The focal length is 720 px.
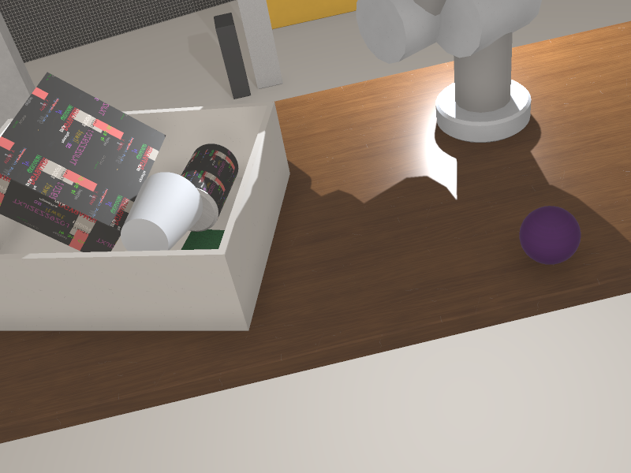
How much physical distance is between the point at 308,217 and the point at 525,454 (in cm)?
103.2

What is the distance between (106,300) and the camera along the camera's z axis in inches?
32.37

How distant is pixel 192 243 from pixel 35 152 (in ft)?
0.695

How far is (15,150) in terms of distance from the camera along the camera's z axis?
2.713ft

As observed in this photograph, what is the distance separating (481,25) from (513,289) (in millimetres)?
338

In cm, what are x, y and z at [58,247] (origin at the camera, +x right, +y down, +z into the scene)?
(-35.3, 1.6, 99.0)

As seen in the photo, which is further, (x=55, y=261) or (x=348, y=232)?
(x=348, y=232)

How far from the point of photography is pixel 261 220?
889mm

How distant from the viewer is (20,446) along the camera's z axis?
1925 millimetres

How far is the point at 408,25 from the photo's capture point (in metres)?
0.931

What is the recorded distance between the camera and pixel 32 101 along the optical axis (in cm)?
88.4

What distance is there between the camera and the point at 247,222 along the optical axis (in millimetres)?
830

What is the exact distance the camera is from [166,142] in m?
1.026

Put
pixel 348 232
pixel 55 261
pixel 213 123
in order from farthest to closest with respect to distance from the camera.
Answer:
pixel 213 123, pixel 348 232, pixel 55 261

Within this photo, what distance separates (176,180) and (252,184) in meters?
0.091

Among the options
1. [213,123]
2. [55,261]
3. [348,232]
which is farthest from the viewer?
[213,123]

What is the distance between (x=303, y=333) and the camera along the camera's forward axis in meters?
0.809

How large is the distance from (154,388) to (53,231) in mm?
230

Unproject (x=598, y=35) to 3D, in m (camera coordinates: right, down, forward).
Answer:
(0.475, -0.339, 1.210)

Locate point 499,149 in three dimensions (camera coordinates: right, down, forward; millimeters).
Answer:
(259, -123, 1011)

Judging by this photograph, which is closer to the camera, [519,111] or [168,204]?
[168,204]

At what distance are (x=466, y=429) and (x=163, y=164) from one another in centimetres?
108.7
